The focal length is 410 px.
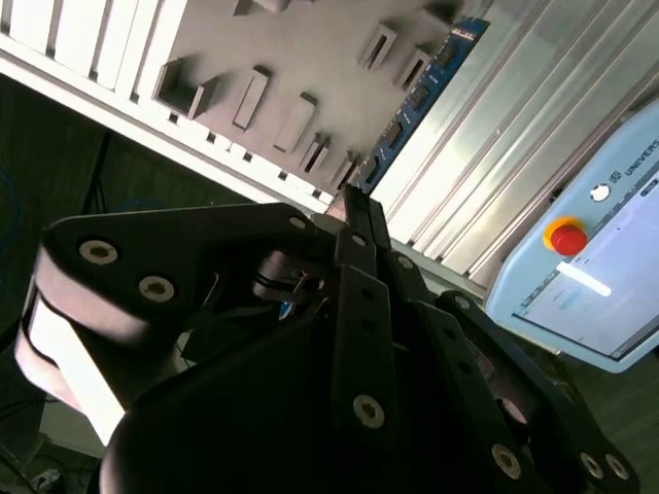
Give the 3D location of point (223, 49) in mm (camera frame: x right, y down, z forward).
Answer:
(-92, -170, 356)

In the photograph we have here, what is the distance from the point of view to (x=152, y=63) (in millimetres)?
372

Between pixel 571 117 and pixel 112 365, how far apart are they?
42.9 centimetres

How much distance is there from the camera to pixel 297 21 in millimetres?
342

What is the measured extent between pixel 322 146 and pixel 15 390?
2.145 meters

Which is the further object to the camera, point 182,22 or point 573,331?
point 573,331

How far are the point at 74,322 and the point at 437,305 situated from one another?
0.095 metres

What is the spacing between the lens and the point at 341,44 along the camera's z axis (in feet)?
1.147

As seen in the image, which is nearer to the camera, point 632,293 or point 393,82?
point 393,82

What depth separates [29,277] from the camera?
1.607 m

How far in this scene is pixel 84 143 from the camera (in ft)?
4.240

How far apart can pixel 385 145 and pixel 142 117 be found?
1.057 ft

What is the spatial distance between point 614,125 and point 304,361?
0.427m

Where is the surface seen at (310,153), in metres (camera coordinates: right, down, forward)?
(-0.016, -0.083, 0.376)

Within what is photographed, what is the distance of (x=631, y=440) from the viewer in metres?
1.911

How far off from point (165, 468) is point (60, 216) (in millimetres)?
1677

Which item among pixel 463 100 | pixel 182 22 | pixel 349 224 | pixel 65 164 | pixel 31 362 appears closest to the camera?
pixel 31 362

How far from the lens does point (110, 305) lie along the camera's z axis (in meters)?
0.068

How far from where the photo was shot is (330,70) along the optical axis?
0.361 metres

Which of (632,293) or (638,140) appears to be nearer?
(638,140)

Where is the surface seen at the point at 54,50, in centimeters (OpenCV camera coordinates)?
(-25.3, -17.8, 37.2)

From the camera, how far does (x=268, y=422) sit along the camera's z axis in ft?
0.211

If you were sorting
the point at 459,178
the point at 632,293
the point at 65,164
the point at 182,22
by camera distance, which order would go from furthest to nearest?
the point at 65,164, the point at 632,293, the point at 459,178, the point at 182,22
